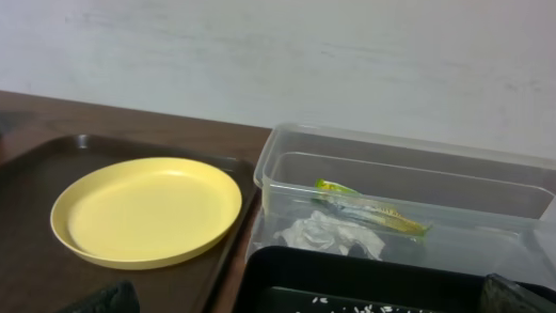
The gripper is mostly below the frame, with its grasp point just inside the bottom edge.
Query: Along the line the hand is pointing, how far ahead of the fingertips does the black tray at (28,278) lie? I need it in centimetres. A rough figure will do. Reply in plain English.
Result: The black tray at (28,278) lies ahead of the gripper tips, along the gripper axis, by 16 centimetres.
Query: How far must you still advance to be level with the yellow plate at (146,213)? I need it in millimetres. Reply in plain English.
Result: The forward offset of the yellow plate at (146,213) from the gripper's fingertips along the gripper's pointing direction is 254 millimetres.
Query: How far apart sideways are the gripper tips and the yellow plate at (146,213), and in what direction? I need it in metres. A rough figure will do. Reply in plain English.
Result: The side offset from the fingertips to the yellow plate at (146,213) works out to 0.17 metres left.
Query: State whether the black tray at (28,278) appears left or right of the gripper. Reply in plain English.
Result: Relative to the gripper, the black tray at (28,278) is on the left.
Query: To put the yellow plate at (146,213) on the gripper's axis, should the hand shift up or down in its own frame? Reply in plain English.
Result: In gripper coordinates, pointing straight at the yellow plate at (146,213) requires the gripper to move down.
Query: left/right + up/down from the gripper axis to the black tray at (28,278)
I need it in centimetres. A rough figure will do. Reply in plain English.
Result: The in-plane displacement from the gripper axis to the black tray at (28,278) amounts to 23 centimetres left and 12 centimetres down.
